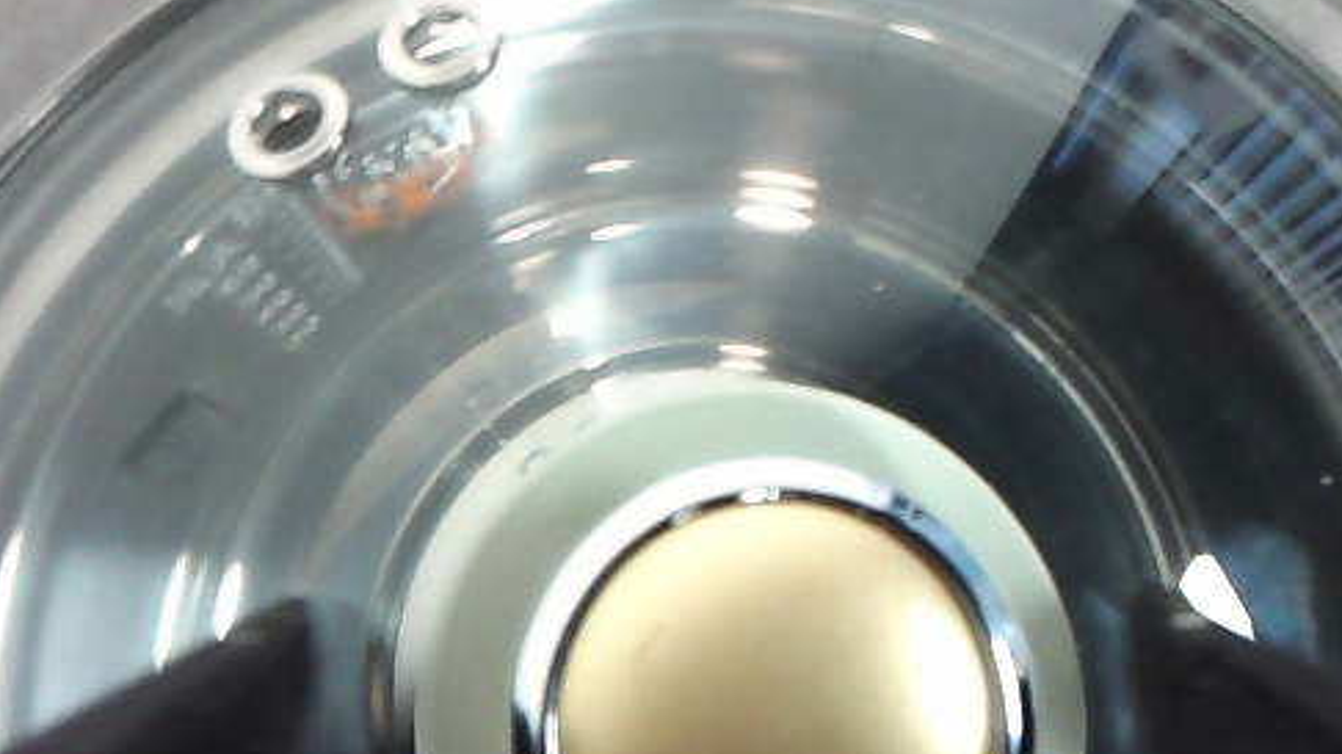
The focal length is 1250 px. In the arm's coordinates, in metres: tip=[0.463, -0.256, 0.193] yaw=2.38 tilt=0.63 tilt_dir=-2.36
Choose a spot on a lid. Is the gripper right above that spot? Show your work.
Lid: at (675, 216)
Where the gripper would land: (722, 631)
Gap right in the image ≈ -0.006 m
Gap up in the image ≈ 0.062 m
Image right, in the arm's axes = (cos(yaw), sin(yaw)) = (cos(2.38), sin(2.38)) = (-0.724, 0.690)
Image up, in the arm's axes = (-sin(yaw), cos(yaw)) = (-0.690, -0.724)
Move = gap right × image right + gap up × image up = -0.006 × (-0.724, 0.690) + 0.062 × (-0.690, -0.724) = (-0.038, -0.049) m
New position = tip + move = (0.463, -0.256) + (-0.038, -0.049) = (0.425, -0.305) m
Distance to move = √((-0.038)² + (-0.049)²) = 0.062 m
Lined up (within 0.02 m)? 0.062 ≥ 0.02, so no
